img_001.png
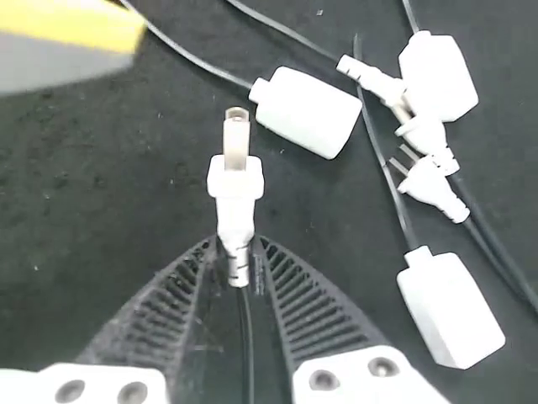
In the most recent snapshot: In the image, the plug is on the right.
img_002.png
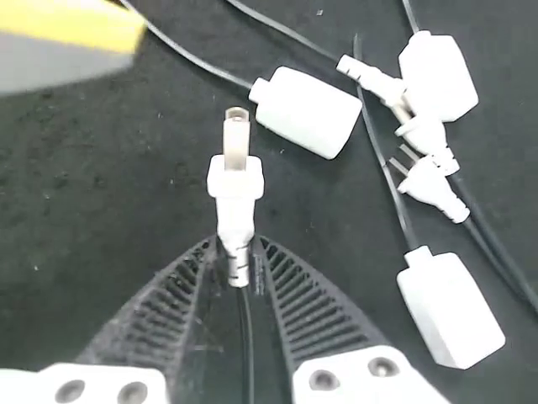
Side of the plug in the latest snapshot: right.
